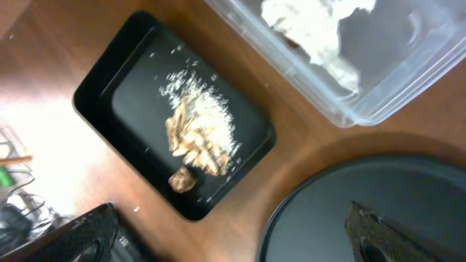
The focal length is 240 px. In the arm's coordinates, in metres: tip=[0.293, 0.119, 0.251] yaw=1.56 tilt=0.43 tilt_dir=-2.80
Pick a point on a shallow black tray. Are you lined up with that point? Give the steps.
Shallow black tray: at (94, 81)
Where the gripper would land: (261, 145)
Gap right in the picture ≈ -0.256 m
Gap up in the picture ≈ 0.096 m
Picture right, in the arm's axes = (cos(yaw), sin(yaw)) = (cos(1.56), sin(1.56)) = (0.011, 1.000)
Picture up, in the arm's axes = (-sin(yaw), cos(yaw)) = (-1.000, 0.011)
Move = gap right × picture right + gap up × picture up = -0.256 × (0.011, 1.000) + 0.096 × (-1.000, 0.011) = (-0.099, -0.255) m
Goal = tip + move = (0.293, 0.119) + (-0.099, -0.255) = (0.194, -0.136) m
Distance to move = √((-0.099)² + (-0.255)²) = 0.274 m
Lined up (within 0.02 m)? 0.274 ≥ 0.02, so no
